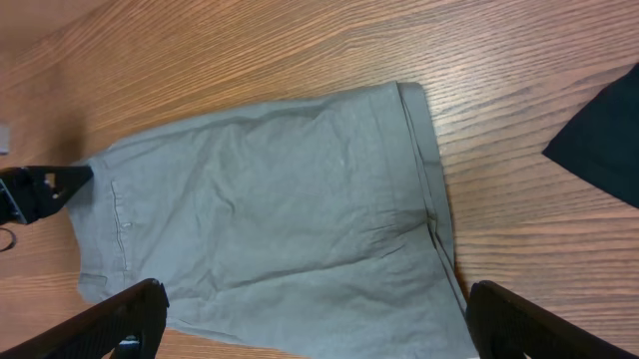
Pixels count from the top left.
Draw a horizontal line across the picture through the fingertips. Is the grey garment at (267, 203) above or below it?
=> In the picture, the grey garment at (267, 203) is above the fingertips.
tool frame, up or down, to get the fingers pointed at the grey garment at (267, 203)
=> Move the gripper down.
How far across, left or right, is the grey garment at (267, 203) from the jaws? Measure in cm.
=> Looks like 5.9 centimetres left.
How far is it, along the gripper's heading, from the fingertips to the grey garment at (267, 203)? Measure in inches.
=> Around 10.0 inches forward.
